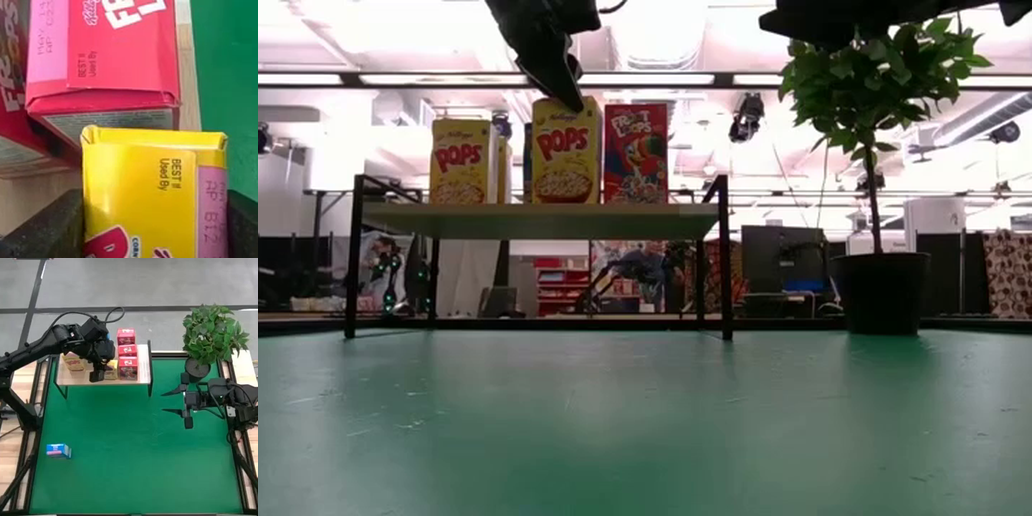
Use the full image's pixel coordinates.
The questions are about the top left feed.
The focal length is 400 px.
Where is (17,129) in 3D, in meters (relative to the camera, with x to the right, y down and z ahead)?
(-0.037, 0.000, 0.134)

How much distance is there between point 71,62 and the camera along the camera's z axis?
10.8 cm

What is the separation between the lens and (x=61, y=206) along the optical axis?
0.303 feet

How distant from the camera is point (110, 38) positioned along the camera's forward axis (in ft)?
0.36

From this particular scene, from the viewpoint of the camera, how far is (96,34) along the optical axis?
0.11 metres

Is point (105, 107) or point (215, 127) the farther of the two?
point (215, 127)

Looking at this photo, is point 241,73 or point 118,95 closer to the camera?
point 118,95

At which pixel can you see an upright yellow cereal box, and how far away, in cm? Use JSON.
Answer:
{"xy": [148, 244], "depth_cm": 9.3}

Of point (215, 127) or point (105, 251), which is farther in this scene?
point (215, 127)

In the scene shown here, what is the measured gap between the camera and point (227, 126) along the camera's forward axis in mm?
370

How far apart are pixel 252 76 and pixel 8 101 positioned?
0.30 meters

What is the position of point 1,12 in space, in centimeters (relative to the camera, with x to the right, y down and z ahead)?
(-4.3, -4.0, 13.6)

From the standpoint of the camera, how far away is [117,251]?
93mm

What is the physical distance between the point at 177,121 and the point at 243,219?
0.140 ft

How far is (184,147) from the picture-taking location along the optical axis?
96 millimetres

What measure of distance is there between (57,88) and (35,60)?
0.01 m

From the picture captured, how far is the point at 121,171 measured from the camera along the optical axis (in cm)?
9.6

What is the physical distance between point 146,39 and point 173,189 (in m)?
0.04
